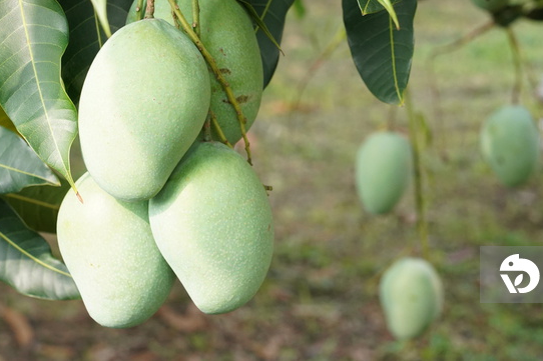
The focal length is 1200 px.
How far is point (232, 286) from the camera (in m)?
0.742
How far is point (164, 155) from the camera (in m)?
0.711
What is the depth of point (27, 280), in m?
0.871
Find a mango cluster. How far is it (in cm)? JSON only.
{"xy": [168, 167], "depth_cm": 72.0}
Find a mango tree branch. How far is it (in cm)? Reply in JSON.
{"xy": [210, 64], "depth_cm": 74.8}
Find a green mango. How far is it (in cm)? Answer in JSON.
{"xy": [142, 107], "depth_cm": 70.0}
